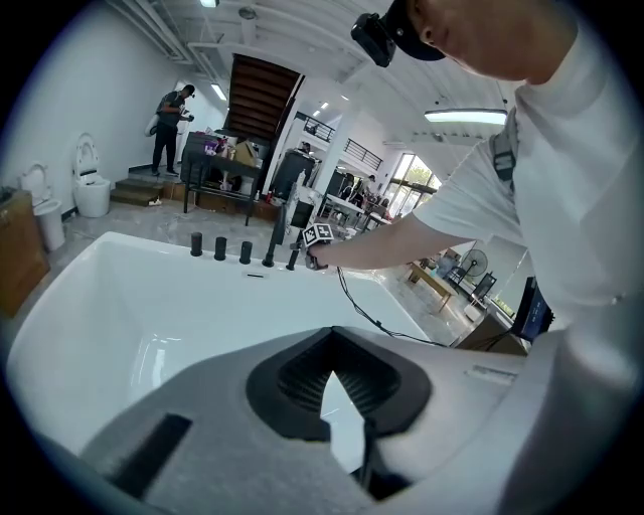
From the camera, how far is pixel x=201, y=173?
~183 cm
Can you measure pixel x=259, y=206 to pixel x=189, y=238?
~133 cm
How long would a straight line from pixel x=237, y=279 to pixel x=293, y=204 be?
~192 cm
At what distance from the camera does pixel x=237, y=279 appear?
~52 cm
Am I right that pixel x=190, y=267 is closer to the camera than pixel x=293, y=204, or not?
yes
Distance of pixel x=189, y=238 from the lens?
~135 cm
